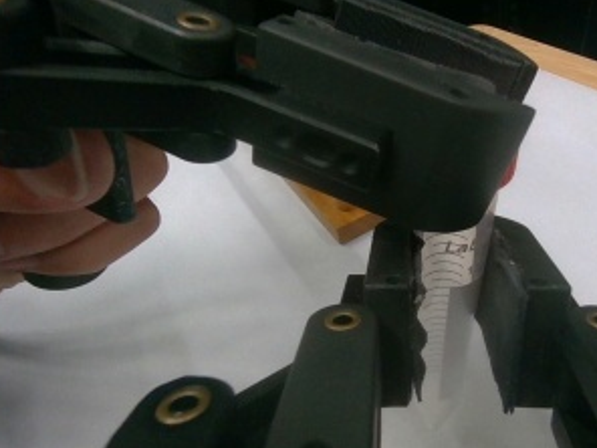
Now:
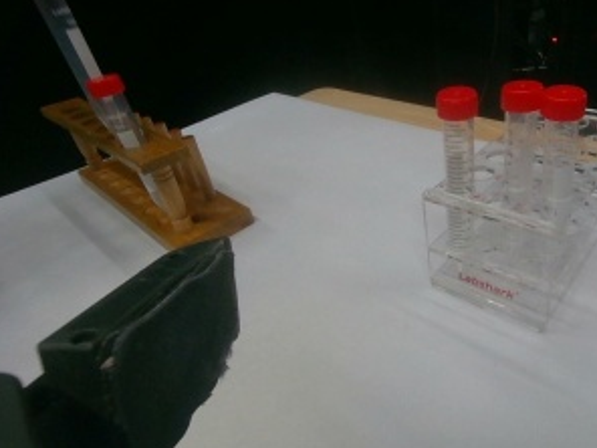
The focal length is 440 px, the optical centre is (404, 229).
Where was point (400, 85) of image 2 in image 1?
[537, 21]
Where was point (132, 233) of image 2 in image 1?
[281, 191]
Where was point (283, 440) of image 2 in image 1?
out of view
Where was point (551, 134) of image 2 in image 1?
out of view
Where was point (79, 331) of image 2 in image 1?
on the gripper
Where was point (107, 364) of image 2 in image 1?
on the gripper
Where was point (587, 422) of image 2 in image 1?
out of view
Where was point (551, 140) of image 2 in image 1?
out of view
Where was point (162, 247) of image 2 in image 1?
[316, 218]
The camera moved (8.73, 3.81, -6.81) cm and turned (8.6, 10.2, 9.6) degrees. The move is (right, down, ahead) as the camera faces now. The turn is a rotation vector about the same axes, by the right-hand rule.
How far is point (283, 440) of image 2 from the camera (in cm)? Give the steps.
Match in image 1: out of view, so can't triangulate
Depth: about 21.5 cm
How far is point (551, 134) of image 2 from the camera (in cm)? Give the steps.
Match in image 1: out of view, so can't triangulate
Depth: about 21.7 cm
